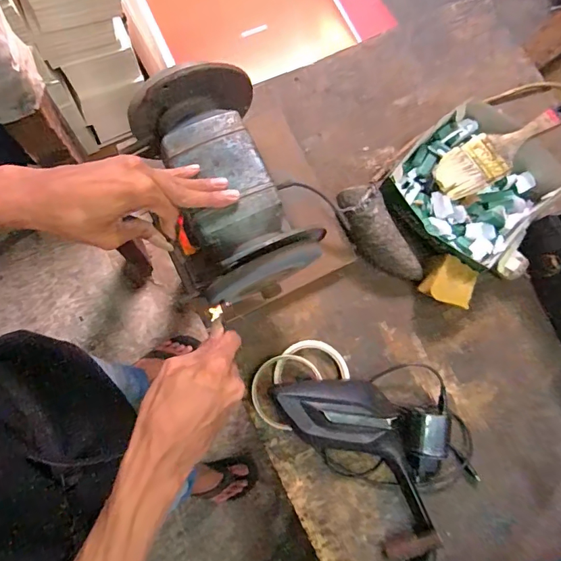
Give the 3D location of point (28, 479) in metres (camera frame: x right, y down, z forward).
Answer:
(-0.214, 0.169, 0.359)

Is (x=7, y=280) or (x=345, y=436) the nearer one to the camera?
(x=345, y=436)

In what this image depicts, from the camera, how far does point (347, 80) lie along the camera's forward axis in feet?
2.032

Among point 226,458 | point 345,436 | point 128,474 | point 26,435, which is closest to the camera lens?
point 128,474

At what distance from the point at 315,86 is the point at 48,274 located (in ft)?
3.538

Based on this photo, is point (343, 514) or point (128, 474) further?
point (343, 514)

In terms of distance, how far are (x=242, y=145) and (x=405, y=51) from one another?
1.223 ft

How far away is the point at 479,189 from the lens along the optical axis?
0.555 m

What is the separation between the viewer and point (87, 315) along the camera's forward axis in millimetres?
1309

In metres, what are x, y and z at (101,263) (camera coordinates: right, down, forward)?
(-0.564, -0.053, 1.322)

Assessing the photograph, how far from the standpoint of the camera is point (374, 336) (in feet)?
1.845

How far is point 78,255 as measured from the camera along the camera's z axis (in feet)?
4.357

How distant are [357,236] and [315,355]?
0.513ft

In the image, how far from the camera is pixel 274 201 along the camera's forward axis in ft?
1.348

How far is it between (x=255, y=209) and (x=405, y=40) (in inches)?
16.60

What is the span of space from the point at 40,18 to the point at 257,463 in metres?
1.198

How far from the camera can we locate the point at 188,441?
0.336 m

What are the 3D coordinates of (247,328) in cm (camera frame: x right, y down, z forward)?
(-4.2, 6.0, 53.9)

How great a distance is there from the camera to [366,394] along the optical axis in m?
0.513

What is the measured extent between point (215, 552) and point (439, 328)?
1.016 meters

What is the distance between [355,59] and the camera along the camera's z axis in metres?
0.626

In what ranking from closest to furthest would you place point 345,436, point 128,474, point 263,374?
point 128,474 < point 345,436 < point 263,374
